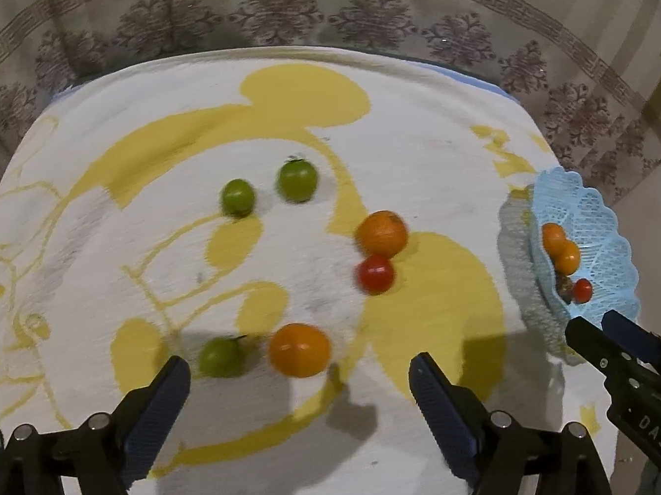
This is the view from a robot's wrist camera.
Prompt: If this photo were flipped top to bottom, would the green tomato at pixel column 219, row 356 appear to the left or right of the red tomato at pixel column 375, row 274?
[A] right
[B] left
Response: B

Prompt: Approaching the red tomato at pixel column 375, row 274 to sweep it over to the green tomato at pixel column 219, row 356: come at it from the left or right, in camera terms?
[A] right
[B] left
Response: A

